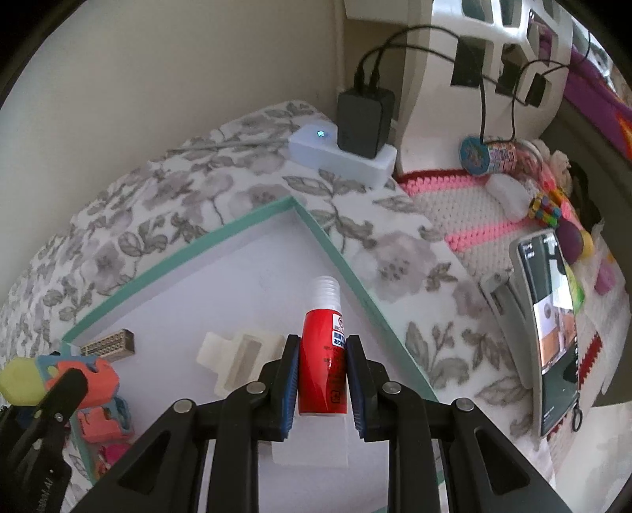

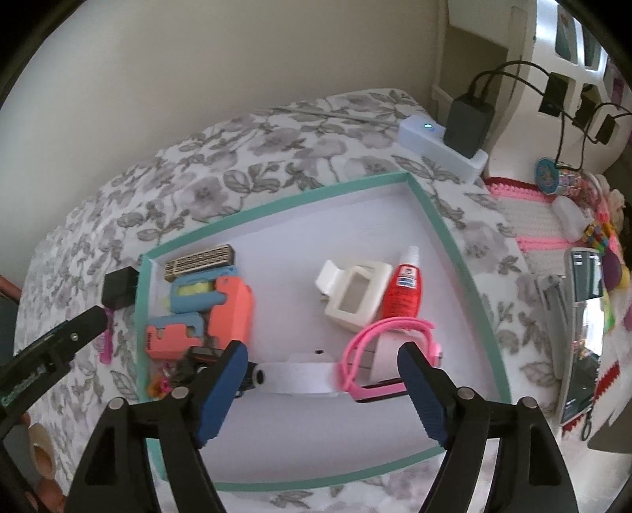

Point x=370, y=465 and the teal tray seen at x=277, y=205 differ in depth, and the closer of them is point x=370, y=465.
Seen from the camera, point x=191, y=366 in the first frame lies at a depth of 0.16 m.
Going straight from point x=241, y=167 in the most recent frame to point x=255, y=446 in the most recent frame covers 0.31 m.
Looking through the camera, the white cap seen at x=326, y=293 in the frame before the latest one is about 0.12 m away.
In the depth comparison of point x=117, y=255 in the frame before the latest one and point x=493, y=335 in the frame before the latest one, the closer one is point x=493, y=335 in the frame before the latest one.
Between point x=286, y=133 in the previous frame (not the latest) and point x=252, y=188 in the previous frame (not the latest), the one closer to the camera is point x=252, y=188 in the previous frame (not the latest).
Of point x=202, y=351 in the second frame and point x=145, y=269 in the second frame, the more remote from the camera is point x=145, y=269 in the second frame.
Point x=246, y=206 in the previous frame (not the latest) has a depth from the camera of 0.23 m.
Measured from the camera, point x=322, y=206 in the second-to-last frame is 0.22 m away.
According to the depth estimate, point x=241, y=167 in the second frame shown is 0.28 m from the camera.
